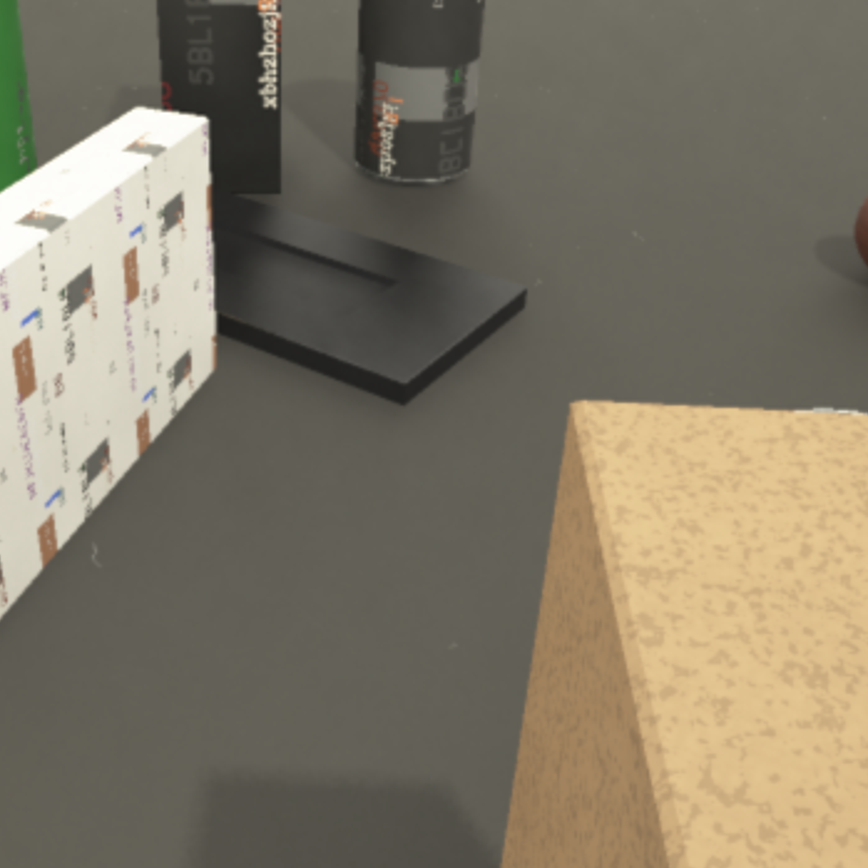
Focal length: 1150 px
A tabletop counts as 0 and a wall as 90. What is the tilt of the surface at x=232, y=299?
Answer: 1 degree
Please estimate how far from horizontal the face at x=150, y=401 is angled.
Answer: 90 degrees
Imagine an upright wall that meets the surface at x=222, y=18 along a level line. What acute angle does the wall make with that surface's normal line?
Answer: 90 degrees
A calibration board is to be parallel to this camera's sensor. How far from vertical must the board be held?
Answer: 34 degrees
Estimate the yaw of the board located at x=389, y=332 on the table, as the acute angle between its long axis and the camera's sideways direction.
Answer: 31 degrees
